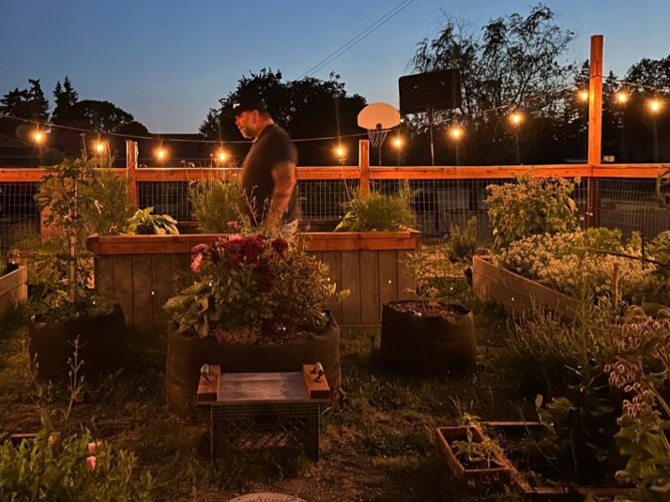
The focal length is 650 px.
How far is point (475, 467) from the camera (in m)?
2.576
